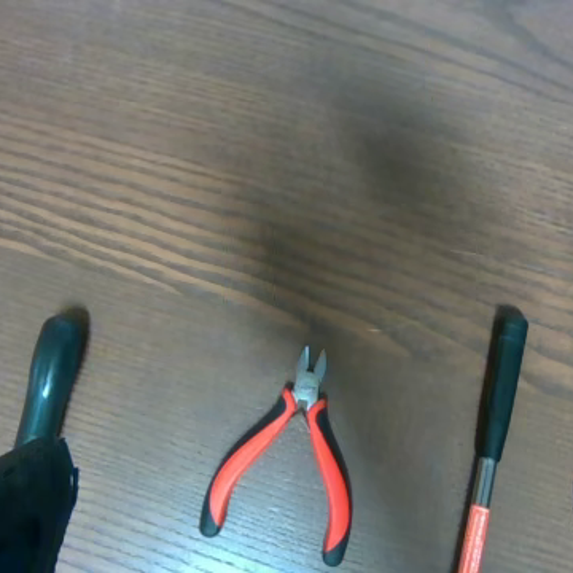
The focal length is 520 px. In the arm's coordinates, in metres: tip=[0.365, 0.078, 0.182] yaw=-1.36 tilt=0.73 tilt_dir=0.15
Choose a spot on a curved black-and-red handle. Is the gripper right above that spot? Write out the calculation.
Curved black-and-red handle: pixel (253, 443)
Where the gripper would land: (302, 445)
Offset right in the picture ≈ -0.025 m
Offset up in the picture ≈ 0.000 m
Picture right, in the arm's axes = (cos(yaw), sin(yaw)) = (cos(-1.36), sin(-1.36)) = (0.209, -0.978)
Picture up, in the arm's axes = (-sin(yaw), cos(yaw)) = (0.978, 0.209)
Move = offset right × picture right + offset up × picture up = -0.025 × (0.209, -0.978) + 0.000 × (0.978, 0.209) = (-0.005, 0.024) m
New position = tip + move = (0.365, 0.078) + (-0.005, 0.024) = (0.360, 0.102) m
Distance to move = √((-0.005)² + 0.024²) = 0.025 m
Lined up (within 0.02 m)? 0.025 ≥ 0.02, so no
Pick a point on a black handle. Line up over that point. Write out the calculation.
Black handle: pixel (59, 349)
Where the gripper would land: (302, 445)
Offset right in the picture ≈ -0.128 m
Offset up in the picture ≈ 0.046 m
Picture right, in the arm's axes = (cos(yaw), sin(yaw)) = (cos(-1.36), sin(-1.36)) = (0.209, -0.978)
Picture up, in the arm's axes = (-sin(yaw), cos(yaw)) = (0.978, 0.209)
Move = offset right × picture right + offset up × picture up = -0.128 × (0.209, -0.978) + 0.046 × (0.978, 0.209) = (0.018, 0.135) m
New position = tip + move = (0.365, 0.078) + (0.018, 0.135) = (0.383, 0.213) m
Distance to move = √(0.018² + 0.135²) = 0.136 m
Already lined up (within 0.02 m)? 0.136 ≥ 0.02, so no
